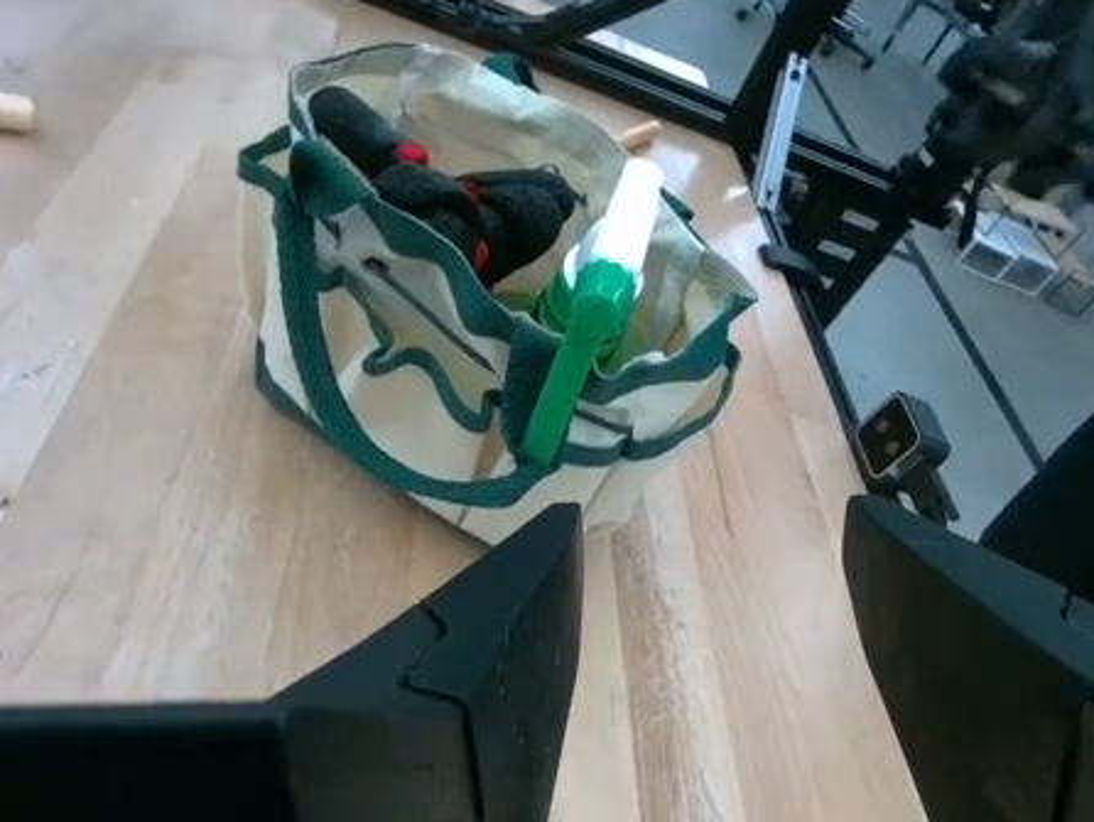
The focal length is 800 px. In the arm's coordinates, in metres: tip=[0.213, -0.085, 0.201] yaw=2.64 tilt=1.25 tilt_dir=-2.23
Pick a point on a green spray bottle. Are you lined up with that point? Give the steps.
Green spray bottle: at (577, 307)
Where the gripper would land, going straight down: below the image
Gap right in the image ~ -0.008 m
Gap up in the image ~ 0.100 m
Image right, in the arm's axes = (cos(yaw), sin(yaw)) = (cos(2.64), sin(2.64)) = (-0.877, 0.481)
Image up, in the arm's axes = (-sin(yaw), cos(yaw)) = (-0.481, -0.877)
Move = gap right * image right + gap up * image up = -0.008 * (-0.877, 0.481) + 0.100 * (-0.481, -0.877) = (-0.041, -0.092) m
New position = tip + move = (0.213, -0.085) + (-0.041, -0.092) = (0.172, -0.177) m
Distance to move = sqrt((-0.041)**2 + (-0.092)**2) = 0.101 m
Lined up (within 0.02 m)? 0.101 >= 0.02, so no
